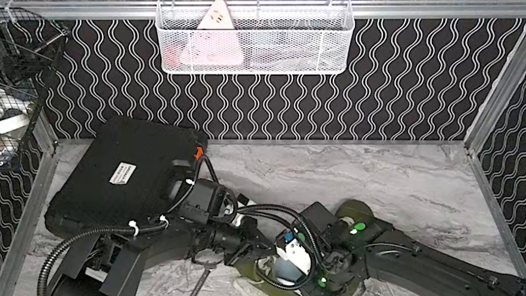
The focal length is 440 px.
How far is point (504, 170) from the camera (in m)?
1.146
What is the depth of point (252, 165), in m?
1.187
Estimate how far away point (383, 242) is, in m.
0.601
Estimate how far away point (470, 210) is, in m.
1.091
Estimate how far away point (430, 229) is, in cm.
105.6
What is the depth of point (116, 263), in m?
0.545
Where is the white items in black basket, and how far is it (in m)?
(4, 114), 0.868 m
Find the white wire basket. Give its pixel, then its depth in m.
(269, 36), 1.302 m
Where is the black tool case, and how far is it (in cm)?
(121, 182), 104.8 cm
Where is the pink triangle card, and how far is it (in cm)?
(215, 40), 88.0 cm
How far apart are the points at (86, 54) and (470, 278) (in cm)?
94.6
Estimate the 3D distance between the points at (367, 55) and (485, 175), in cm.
48.8
